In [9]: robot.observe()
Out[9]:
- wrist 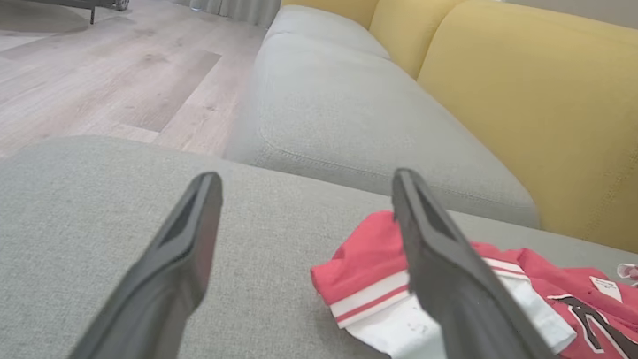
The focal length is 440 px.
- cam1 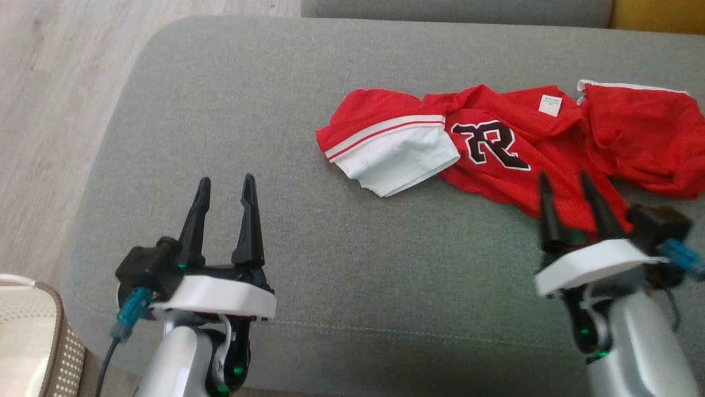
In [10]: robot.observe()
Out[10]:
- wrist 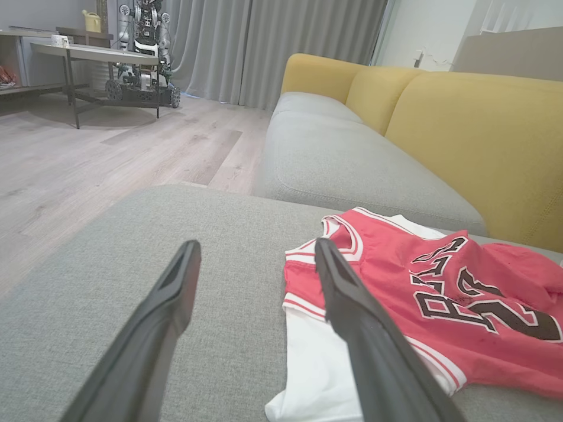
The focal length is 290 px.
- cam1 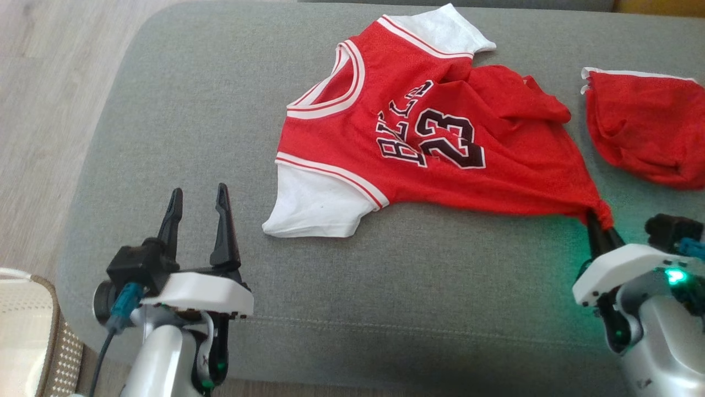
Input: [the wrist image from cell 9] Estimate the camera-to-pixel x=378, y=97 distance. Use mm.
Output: 985 millimetres.
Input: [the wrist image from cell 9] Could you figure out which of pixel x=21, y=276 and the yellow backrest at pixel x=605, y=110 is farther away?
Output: The yellow backrest at pixel x=605, y=110.
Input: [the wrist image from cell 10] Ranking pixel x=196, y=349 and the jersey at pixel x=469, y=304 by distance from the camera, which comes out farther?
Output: The jersey at pixel x=469, y=304.
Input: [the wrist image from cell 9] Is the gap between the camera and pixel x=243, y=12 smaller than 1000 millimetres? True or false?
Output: False.
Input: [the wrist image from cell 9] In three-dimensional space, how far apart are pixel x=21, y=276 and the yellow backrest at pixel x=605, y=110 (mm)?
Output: 829 millimetres.
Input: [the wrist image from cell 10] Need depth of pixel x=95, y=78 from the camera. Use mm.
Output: 2444 millimetres.
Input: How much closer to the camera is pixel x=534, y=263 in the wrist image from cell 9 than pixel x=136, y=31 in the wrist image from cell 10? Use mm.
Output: 1693 millimetres.
